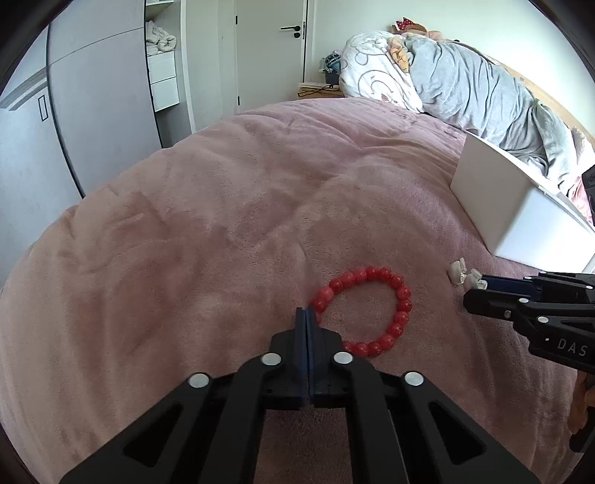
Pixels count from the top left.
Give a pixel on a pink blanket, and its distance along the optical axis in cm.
223,223, 17.4cm
